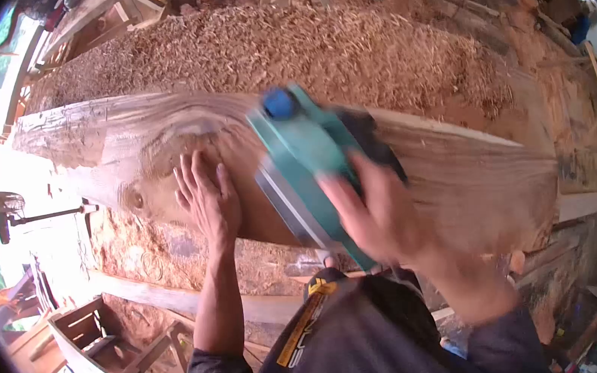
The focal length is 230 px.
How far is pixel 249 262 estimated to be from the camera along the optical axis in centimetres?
136.5

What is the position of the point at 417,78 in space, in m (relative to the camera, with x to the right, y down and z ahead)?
(0.250, -0.230, 0.406)

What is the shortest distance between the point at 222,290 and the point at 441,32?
71.5 cm

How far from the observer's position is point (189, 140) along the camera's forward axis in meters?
0.39

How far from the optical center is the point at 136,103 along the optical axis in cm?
40.0

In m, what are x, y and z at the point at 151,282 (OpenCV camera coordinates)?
(-1.170, 0.746, 1.437)

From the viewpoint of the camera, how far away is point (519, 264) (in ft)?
3.92

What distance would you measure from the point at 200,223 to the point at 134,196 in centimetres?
19.9

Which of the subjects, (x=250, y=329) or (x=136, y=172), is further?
(x=250, y=329)

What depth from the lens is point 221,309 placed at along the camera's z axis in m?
0.31

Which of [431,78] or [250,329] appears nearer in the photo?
[431,78]

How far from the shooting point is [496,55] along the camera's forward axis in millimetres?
386

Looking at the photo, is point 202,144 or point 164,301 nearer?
point 202,144

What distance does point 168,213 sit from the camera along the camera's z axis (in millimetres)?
399

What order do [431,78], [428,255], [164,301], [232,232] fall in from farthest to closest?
1. [164,301]
2. [431,78]
3. [232,232]
4. [428,255]

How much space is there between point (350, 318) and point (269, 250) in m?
1.06

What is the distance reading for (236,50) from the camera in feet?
1.41

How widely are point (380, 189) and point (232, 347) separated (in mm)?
332

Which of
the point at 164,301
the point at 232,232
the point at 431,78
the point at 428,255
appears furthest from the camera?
the point at 164,301

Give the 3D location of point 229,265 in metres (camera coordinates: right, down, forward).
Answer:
(-0.112, 0.127, 0.344)

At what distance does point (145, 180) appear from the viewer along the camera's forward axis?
15.66 inches

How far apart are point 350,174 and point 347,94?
0.27m

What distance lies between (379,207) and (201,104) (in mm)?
364
